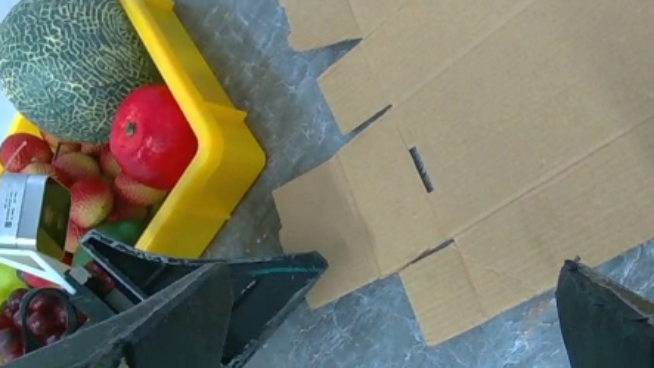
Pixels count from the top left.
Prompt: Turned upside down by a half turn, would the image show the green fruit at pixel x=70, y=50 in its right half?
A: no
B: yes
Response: B: yes

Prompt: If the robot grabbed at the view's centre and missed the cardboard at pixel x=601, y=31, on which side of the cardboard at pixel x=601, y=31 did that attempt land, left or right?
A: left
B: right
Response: A: left

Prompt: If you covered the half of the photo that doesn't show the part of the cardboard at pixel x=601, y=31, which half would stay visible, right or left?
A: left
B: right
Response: B: right

